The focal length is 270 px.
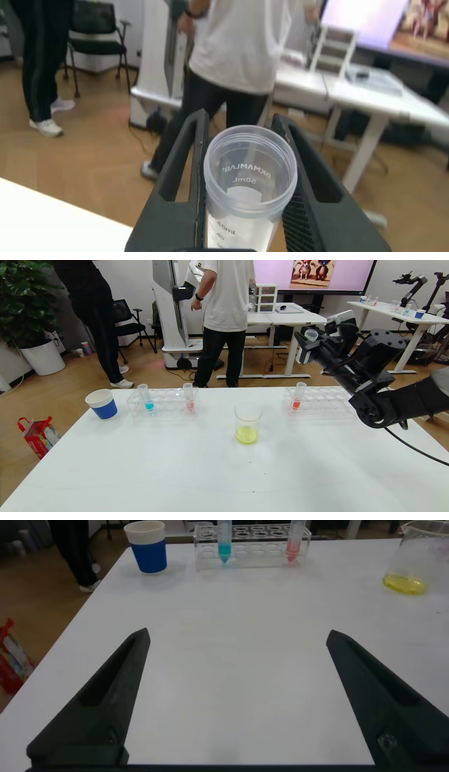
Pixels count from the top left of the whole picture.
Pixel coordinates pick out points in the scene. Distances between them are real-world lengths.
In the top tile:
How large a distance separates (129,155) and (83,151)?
0.972 ft

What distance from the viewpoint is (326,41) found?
1613 mm

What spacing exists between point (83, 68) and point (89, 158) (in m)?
1.898

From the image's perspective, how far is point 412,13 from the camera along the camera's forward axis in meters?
2.264

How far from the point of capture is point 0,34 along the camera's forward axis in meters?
2.718

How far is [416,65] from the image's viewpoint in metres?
2.407

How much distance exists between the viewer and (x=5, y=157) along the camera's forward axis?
1527mm

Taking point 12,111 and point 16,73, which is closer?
point 12,111

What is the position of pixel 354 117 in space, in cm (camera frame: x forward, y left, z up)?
(268.0, -129.4, 8.4)

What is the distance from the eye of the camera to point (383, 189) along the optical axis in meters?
1.946

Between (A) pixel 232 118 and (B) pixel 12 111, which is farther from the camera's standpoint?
(B) pixel 12 111

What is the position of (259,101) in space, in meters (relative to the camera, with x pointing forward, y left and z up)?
(1.223, -0.156, 0.109)

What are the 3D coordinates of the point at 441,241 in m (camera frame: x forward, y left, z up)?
(1.557, -1.275, -0.674)

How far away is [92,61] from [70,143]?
1.643m

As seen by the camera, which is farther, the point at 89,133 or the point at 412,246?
the point at 89,133

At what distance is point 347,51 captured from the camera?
1608mm

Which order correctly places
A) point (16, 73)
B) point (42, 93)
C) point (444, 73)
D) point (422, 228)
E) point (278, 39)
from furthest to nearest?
point (16, 73) > point (444, 73) > point (42, 93) > point (422, 228) > point (278, 39)

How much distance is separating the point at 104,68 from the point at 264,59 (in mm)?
2753

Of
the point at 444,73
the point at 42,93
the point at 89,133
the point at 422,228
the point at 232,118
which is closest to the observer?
the point at 232,118

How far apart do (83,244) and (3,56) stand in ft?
11.669

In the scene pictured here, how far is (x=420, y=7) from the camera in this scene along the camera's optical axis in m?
2.234

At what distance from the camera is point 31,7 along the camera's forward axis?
1631 mm

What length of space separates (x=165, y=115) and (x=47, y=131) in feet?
2.645
